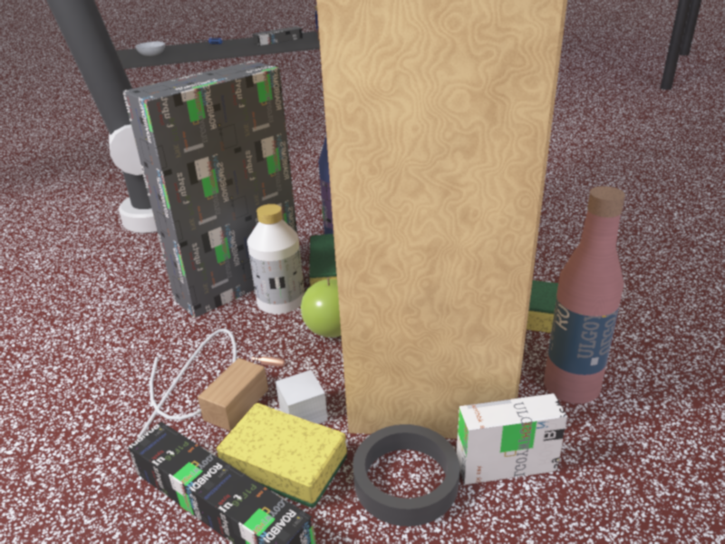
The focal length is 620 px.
Let me know the depth of the bottle at pixel (x=587, y=304). Answer: Approximately 59.5 cm.
Depth check: which is nearer the camera, the sponge at pixel (x=285, y=453) or the plug at pixel (x=270, y=361)? Answer: The sponge sits closer.
For this image, determine the depth of the box at pixel (x=509, y=438). Answer: 55.4 cm from the camera.
Of the surface at (x=644, y=12) and the surface at (x=606, y=503), which one is farther from the camera? Answer: The surface at (x=644, y=12) is the farther one.
how much deeper in the frame is the surface at (x=676, y=22) than the surface at (x=392, y=200) Answer: The surface at (x=676, y=22) is 100.2 cm farther back.
Under 38 cm from the camera, the surface at (x=362, y=179)? Answer: nope
